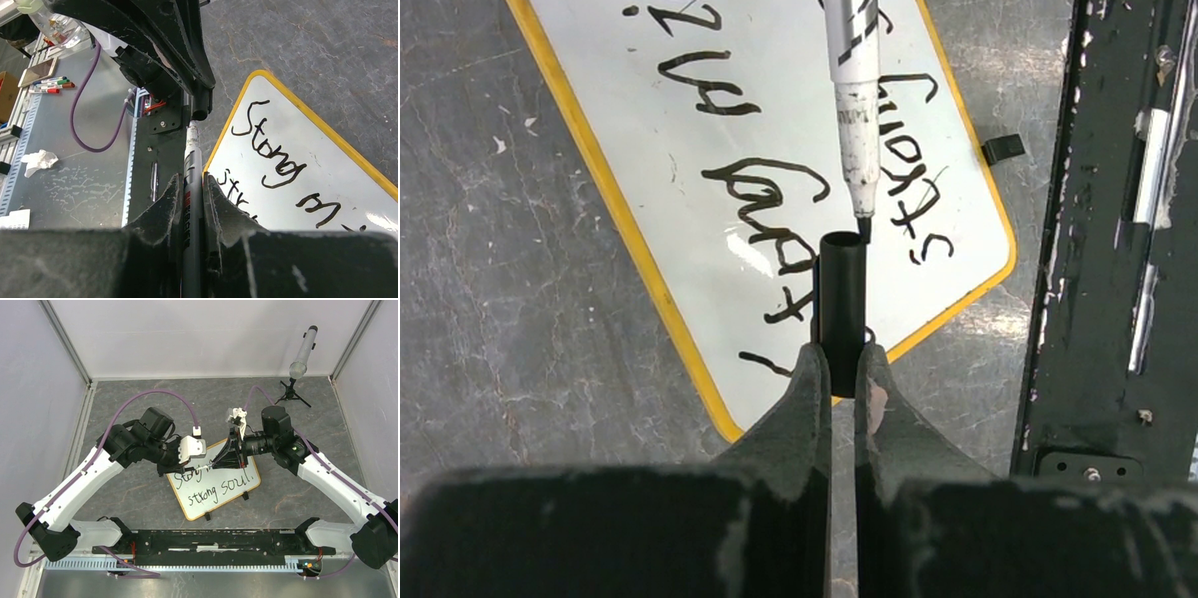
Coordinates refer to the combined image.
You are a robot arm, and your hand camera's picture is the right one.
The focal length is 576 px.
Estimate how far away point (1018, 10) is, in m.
0.34
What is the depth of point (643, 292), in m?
0.38
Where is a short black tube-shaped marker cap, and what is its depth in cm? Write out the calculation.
Location: (843, 302)
Edge pixels: (816, 313), (863, 314)
Size in pixels = √((863 − 816)² + (314 − 313)²) = 47 px
Real size ≈ 1.1 cm
Depth = focal length × real size / size in pixels = 576 × 1.1 / 47 = 13.5 cm
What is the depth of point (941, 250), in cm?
30.4
